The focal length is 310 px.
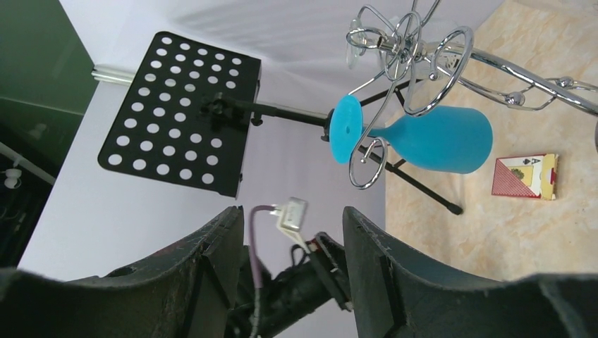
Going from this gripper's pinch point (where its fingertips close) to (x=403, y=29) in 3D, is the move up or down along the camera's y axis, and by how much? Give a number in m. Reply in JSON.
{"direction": "up", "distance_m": 0.141}

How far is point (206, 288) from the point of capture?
8.8cm

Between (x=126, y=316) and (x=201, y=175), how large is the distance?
1.893 ft

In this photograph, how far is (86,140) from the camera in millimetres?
857

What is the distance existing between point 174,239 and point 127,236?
0.390 ft

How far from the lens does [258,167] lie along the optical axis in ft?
3.10

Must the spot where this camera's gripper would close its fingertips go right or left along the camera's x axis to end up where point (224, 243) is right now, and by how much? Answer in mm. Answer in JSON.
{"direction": "left", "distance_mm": 22}

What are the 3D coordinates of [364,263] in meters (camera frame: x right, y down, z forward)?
(0.022, 0.031, 0.102)

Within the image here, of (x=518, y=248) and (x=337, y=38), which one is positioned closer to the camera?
(x=518, y=248)

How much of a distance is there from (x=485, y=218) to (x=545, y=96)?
0.22 meters

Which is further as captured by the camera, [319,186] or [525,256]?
[319,186]

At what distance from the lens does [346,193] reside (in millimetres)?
978

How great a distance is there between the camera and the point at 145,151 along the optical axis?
58.9 centimetres

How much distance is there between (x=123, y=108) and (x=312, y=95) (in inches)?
20.81

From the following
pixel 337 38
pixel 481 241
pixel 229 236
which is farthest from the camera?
pixel 337 38

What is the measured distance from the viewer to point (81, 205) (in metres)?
0.80

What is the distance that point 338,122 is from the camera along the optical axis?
1.149ft

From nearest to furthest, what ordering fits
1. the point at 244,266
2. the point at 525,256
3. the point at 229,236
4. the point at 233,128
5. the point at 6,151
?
the point at 229,236 → the point at 244,266 → the point at 525,256 → the point at 233,128 → the point at 6,151

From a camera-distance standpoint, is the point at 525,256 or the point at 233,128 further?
the point at 233,128

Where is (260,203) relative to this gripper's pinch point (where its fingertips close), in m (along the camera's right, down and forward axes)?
(-0.111, 0.075, 0.757)

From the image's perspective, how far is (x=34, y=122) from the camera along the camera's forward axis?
5.313ft

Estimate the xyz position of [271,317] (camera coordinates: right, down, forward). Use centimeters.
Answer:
(-3.3, 17.9, 36.9)

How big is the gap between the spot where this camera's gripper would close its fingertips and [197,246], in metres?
0.06

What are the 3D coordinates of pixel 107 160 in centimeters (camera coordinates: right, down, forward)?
(-35.4, -2.0, 55.8)

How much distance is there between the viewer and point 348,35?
1.035 feet

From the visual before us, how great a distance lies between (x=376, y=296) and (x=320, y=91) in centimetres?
88.5

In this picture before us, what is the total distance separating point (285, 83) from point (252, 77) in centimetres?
15.9
